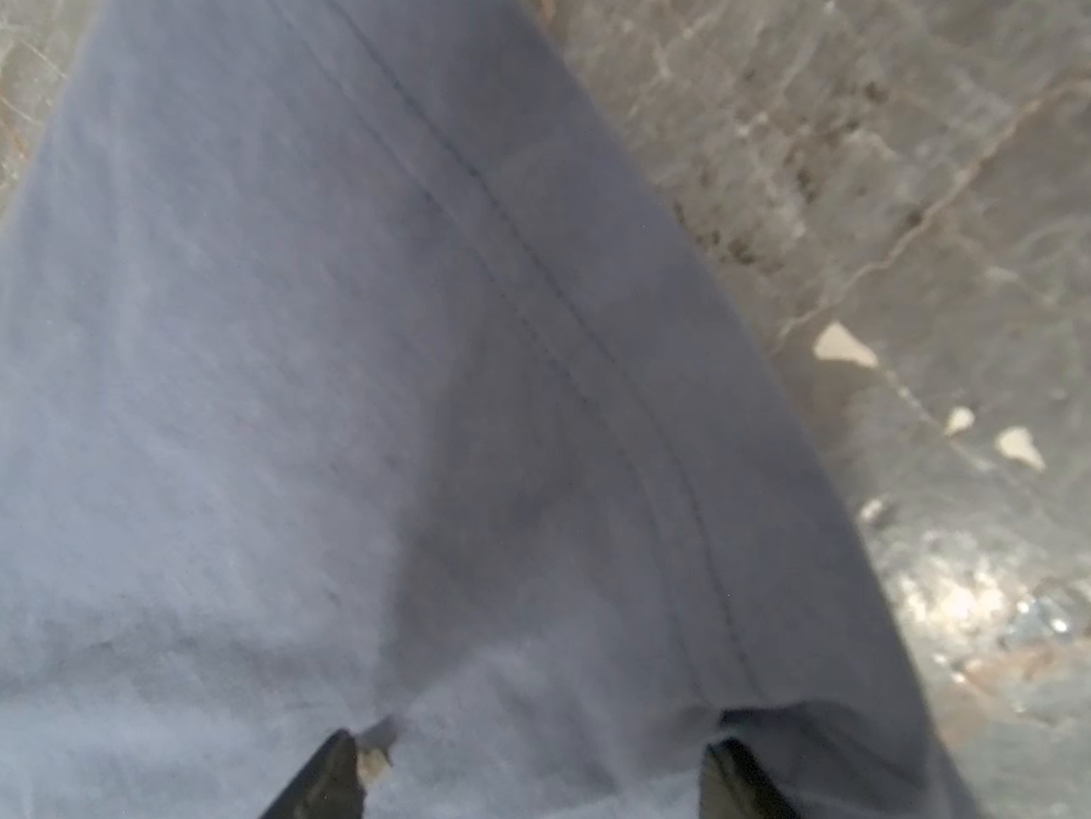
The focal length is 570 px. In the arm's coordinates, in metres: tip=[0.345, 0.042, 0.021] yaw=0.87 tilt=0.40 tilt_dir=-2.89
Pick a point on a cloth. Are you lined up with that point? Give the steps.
Cloth: pixel (430, 368)
Spot straight below the gripper: (551, 720)
Error right in the image ≈ -0.021 m
Error up in the image ≈ 0.058 m
Image right, in the arm's axes = (cos(yaw), sin(yaw)) = (cos(0.87), sin(0.87)) = (0.645, 0.764)
Image up, in the arm's axes = (-sin(yaw), cos(yaw)) = (-0.764, 0.645)
Move = error right * image right + error up * image up = -0.021 * (0.645, 0.764) + 0.058 * (-0.764, 0.645) = (-0.058, 0.021) m
New position = tip + move = (0.345, 0.042) + (-0.058, 0.021) = (0.287, 0.063) m
Length of the move = sqrt((-0.058)^2 + 0.021^2) = 0.062 m
Lined up (within 0.02 m)? 0.062 >= 0.02, so no
